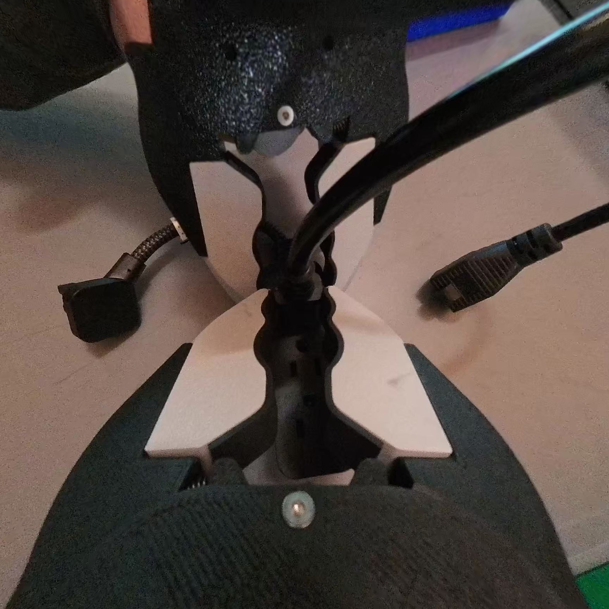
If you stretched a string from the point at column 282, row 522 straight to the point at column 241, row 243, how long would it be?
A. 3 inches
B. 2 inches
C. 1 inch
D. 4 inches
D

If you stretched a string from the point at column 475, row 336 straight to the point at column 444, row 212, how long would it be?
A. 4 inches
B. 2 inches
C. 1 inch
A

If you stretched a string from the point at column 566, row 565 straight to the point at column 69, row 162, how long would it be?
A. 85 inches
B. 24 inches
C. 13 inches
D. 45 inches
C

